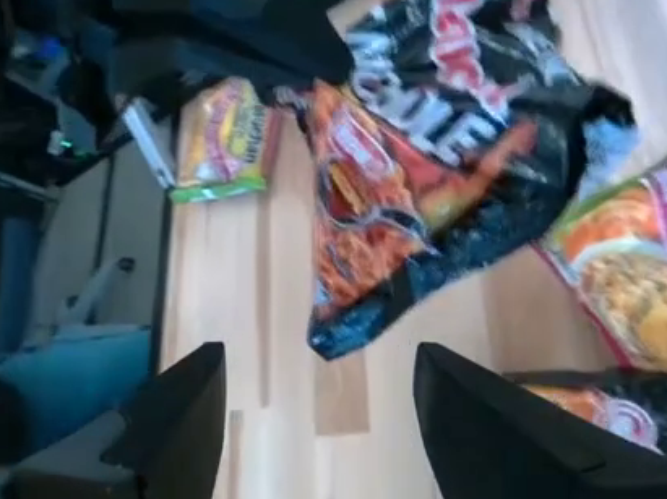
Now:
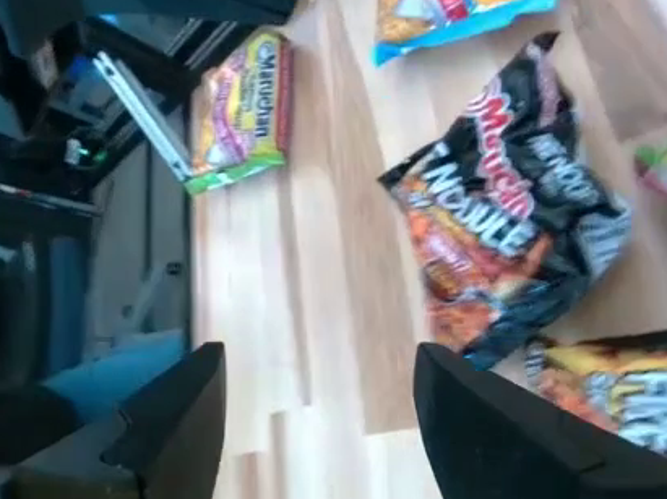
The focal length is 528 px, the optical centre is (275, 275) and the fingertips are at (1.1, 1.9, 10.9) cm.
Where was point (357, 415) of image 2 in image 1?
[310, 419]
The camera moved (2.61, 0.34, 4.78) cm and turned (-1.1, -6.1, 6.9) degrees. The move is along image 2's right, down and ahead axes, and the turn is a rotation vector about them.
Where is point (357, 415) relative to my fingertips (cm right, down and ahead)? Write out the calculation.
Match in image 1: (310, 419)
Lens distortion: small
Corrected for the turn = (310, 419) rotated by (1.1, 6.1, -6.9) degrees = (383, 401)
Shift in x = 383 - 357 = 26 px
Pixels from centre = 383 - 275 = 108 px
Depth = (focal length × move right - pixels from centre × move ahead) / shift = (528 × 2.61 - 108 × 4.78) / 26 = (1378.08 - 516.24) / 26 = 861.84 / 26 = 33.1 cm
Right of the camera = (x - centre x) × depth / focal length = (357 - 275) × 33.1 / 528 = 5.1 cm
Down from the camera = (y - centre y) × depth / focal length = (415 - 275) × 33.1 / 528 = 8.8 cm
Offset = (right, down, depth) - fingertips = (5.1, 8.8, 33.1) - (1.1, 1.9, 10.9) = (4.0, 6.9, 22.2) cm
Between the fingers? no
